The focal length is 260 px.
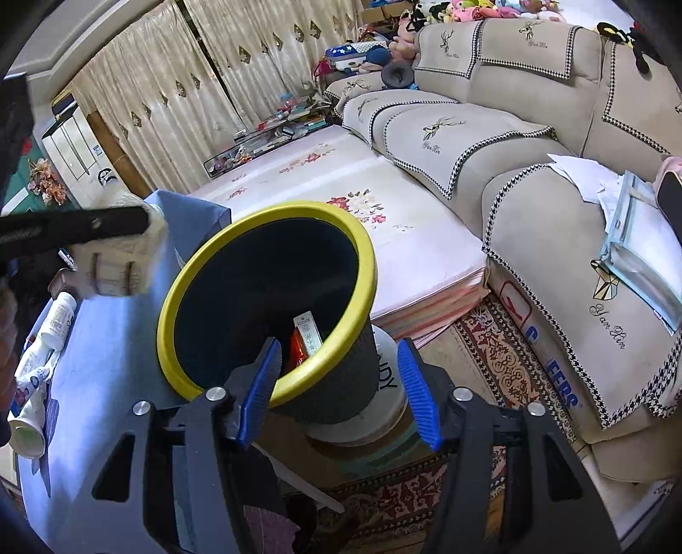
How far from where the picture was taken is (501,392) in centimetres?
62.3

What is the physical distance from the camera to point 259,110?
2186mm

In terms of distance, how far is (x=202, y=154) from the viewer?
222.5 cm

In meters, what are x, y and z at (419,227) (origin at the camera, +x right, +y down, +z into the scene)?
(0.286, -0.182, 0.882)

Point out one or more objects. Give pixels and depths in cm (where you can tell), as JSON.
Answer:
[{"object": "blue-clothed table", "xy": [107, 341]}, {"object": "patterned rug", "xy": [503, 354], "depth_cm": 69.4}, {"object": "white bucket", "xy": [388, 384], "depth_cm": 37.5}, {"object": "bin", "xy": [256, 222], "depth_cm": 29.9}, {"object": "red wrapper", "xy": [299, 352], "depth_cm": 35.7}, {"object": "white bottle", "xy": [60, 320]}]

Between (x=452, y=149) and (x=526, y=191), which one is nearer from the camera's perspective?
(x=526, y=191)

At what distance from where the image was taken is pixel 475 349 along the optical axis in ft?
2.429

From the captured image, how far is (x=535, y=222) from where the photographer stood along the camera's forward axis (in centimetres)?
45.4

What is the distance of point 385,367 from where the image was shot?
39.0 centimetres

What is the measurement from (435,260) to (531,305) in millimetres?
327

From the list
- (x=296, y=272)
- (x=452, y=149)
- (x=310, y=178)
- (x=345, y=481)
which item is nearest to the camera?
(x=296, y=272)

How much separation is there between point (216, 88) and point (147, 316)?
272.6 cm

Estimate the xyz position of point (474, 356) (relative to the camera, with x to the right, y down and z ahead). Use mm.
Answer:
(431, 244, 728)

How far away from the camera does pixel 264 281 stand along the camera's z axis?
13.56 inches

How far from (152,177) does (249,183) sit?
1.485 meters

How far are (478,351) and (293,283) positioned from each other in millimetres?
670

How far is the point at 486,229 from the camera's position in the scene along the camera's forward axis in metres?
0.620

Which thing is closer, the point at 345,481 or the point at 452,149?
the point at 345,481
